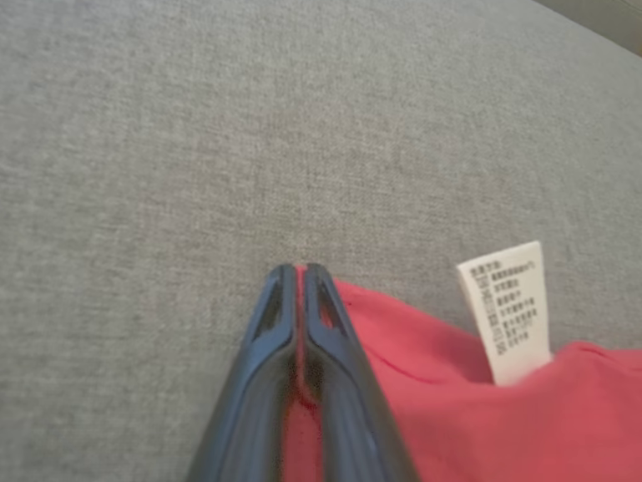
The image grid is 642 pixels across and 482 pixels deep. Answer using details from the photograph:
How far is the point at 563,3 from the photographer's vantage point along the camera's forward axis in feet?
1.32

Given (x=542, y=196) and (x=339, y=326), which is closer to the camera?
(x=339, y=326)

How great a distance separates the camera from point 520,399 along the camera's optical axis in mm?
102

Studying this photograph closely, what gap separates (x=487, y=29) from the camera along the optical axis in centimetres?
18.2

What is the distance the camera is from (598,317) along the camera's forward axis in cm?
13.9

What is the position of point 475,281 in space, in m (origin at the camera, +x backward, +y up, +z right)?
(-0.095, -0.009, 0.035)

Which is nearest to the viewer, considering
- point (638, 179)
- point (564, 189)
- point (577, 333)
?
point (577, 333)

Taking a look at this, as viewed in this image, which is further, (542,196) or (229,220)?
(542,196)

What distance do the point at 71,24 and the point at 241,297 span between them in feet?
0.27

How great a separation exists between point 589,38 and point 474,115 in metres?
0.14

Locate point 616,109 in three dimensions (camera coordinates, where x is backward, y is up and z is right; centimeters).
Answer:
(-20.3, 6.4, 14.5)

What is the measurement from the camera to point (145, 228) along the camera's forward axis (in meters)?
0.09

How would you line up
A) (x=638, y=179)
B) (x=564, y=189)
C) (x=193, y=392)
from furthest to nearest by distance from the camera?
(x=638, y=179) → (x=564, y=189) → (x=193, y=392)

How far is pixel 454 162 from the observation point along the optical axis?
5.39 inches

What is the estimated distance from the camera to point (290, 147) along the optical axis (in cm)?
11.3

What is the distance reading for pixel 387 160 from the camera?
0.12 meters

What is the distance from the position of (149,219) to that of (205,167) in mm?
20

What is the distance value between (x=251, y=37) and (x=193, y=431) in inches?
4.28

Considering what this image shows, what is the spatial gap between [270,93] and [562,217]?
11.2cm

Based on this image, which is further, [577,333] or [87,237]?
[577,333]

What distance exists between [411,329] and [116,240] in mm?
73

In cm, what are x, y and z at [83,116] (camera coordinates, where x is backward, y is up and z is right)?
(-9.3, 3.0, -5.6)

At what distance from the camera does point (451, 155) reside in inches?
5.40
